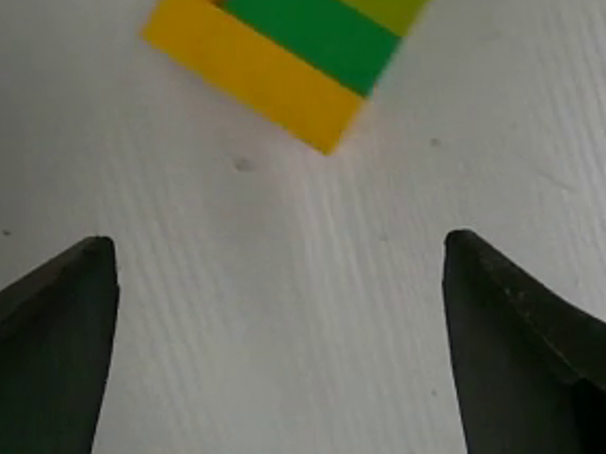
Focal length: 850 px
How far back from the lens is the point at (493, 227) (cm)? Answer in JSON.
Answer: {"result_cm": 26.2}
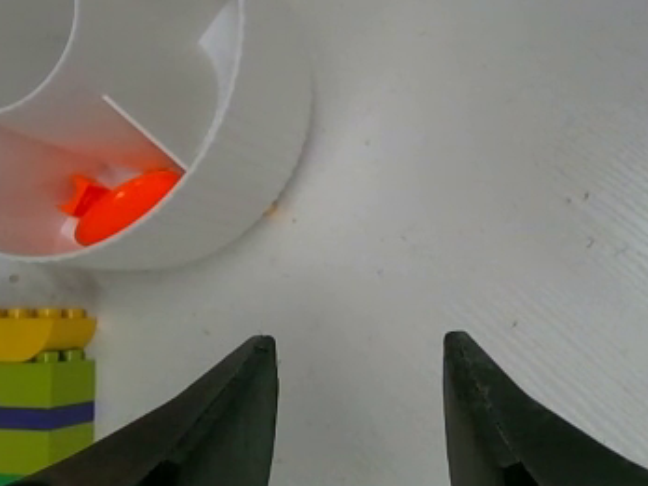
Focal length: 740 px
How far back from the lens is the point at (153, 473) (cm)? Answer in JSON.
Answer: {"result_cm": 8.2}
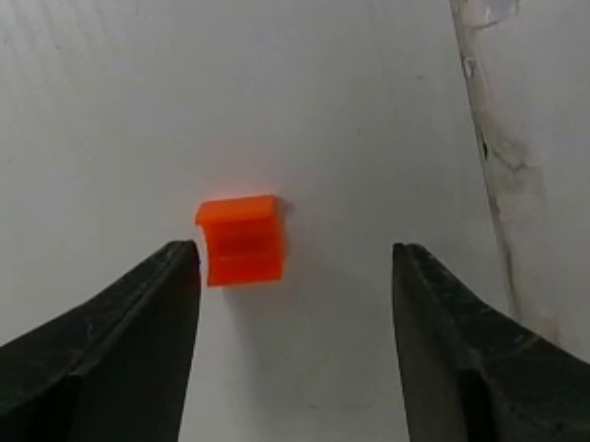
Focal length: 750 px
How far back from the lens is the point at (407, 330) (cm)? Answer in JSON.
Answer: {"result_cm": 12.0}
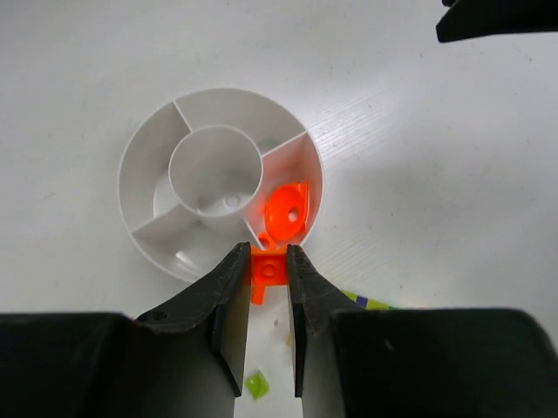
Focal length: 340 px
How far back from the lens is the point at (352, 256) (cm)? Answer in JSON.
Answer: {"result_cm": 33.1}
